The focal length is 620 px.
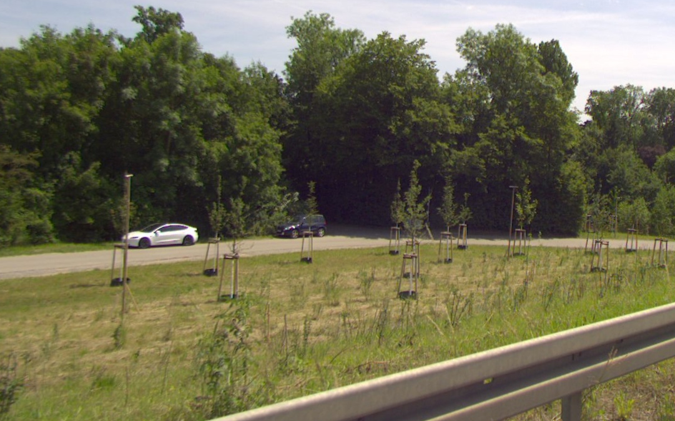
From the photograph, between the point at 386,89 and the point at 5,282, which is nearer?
the point at 5,282

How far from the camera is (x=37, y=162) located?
1569 inches

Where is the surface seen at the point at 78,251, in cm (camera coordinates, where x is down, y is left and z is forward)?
(221, 1478, 3904)

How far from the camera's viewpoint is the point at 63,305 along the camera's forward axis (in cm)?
2423

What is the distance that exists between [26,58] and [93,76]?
146 inches

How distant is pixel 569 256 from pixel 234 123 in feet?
87.8

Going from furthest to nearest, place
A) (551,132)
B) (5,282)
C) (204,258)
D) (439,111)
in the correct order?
(551,132) → (439,111) → (204,258) → (5,282)

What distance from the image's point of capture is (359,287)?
27.4m

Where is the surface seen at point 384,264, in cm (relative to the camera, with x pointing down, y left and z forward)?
(292, -269, 3482)

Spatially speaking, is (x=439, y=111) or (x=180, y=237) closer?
(x=180, y=237)

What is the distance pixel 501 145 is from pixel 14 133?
37949 millimetres

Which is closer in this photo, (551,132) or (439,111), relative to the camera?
(439,111)

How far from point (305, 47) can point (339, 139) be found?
31.7 feet

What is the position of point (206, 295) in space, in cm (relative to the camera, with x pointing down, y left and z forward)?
(322, 507, 2593)

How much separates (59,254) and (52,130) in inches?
332

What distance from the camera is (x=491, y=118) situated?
5713 cm

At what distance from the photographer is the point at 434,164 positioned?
2320 inches

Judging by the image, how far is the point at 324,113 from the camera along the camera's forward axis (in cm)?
5923

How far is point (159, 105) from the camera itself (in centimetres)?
4250

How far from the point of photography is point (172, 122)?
42.4 metres

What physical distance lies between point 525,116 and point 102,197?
119 ft

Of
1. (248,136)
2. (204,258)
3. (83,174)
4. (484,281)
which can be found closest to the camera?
(484,281)

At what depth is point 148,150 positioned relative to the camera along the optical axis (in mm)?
46686
